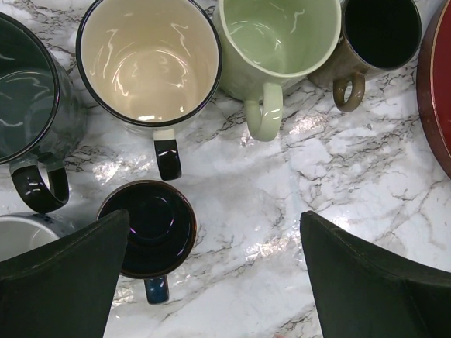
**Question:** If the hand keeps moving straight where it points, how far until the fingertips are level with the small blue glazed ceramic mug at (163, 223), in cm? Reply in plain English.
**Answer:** To be level with the small blue glazed ceramic mug at (163, 223), the gripper must still advance 5.5 centimetres.

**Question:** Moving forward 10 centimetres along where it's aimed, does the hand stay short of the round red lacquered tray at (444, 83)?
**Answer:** yes

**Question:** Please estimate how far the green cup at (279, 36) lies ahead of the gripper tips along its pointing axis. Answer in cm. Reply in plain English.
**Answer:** Ignoring sideways offset, the green cup at (279, 36) is ahead of the fingertips along the gripper's axis by 20.8 centimetres.

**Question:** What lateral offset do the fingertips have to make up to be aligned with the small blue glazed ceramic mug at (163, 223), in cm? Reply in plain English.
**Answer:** Laterally, the small blue glazed ceramic mug at (163, 223) lies away from the gripper tips by 4.7 centimetres left.

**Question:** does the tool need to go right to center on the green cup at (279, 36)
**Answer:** yes

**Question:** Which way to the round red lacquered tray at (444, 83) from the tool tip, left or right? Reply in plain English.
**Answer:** Relative to the gripper, the round red lacquered tray at (444, 83) is on the right.

